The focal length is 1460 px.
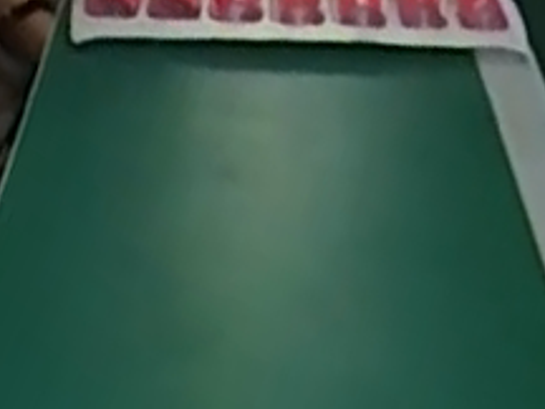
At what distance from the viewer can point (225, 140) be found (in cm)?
91.2

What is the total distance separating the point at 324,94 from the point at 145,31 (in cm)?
14.3

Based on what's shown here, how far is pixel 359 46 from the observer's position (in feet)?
3.26

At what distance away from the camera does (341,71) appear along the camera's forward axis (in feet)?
3.18

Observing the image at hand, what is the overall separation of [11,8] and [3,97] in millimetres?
100

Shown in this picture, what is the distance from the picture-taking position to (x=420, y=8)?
1041 mm

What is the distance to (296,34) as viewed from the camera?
1.00 metres

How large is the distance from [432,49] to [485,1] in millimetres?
86

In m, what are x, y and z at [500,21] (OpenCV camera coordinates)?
(0.162, -0.130, 1.036)

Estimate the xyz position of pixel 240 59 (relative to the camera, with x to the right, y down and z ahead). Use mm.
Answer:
(-21, -98, 985)

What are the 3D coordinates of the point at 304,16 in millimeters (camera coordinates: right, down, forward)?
(22, -133, 1036)

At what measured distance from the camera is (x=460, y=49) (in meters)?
0.99

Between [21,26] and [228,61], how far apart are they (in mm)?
392

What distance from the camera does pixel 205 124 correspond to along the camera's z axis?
0.92m

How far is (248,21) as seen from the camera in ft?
3.33

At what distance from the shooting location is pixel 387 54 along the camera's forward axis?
1.00 meters

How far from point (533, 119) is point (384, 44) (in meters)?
0.12
